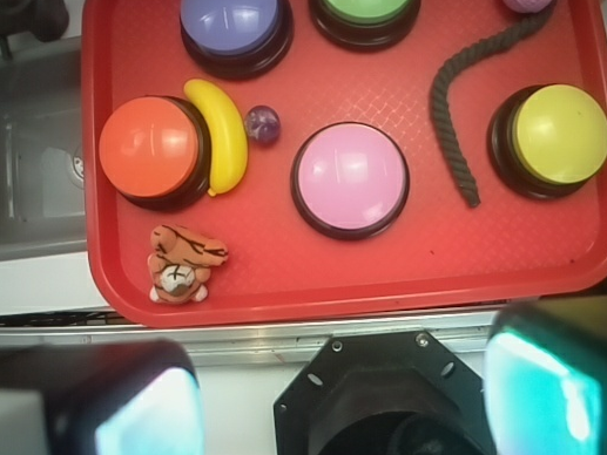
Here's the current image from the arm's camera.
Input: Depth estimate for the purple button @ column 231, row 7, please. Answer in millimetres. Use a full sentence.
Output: From the viewpoint of this photo, the purple button @ column 231, row 7 is 263 millimetres away.
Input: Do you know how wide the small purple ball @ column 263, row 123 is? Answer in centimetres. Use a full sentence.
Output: Edge to edge, the small purple ball @ column 263, row 123 spans 2.4 centimetres.
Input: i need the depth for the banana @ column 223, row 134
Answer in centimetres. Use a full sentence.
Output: Looking through the camera, the banana @ column 223, row 134 is about 27.1 centimetres away.
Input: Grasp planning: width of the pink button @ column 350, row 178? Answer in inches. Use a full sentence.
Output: The estimated width of the pink button @ column 350, row 178 is 3.1 inches.
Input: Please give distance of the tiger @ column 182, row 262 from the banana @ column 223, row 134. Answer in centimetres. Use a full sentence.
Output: The 3D distance between the tiger @ column 182, row 262 and the banana @ column 223, row 134 comes to 9.4 centimetres.
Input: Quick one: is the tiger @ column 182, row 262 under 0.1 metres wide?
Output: yes
